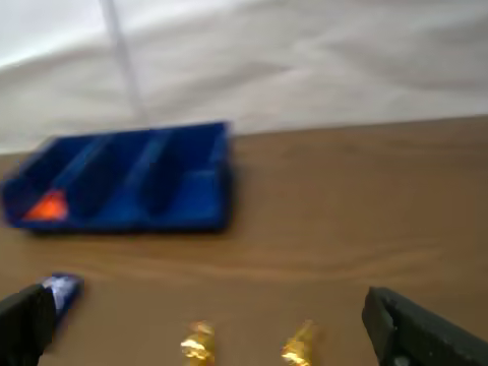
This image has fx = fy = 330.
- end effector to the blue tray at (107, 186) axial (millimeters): 346
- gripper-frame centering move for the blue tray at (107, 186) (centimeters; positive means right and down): -15.9, 15.4
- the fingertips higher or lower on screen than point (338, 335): higher
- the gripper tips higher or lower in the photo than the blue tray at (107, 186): lower
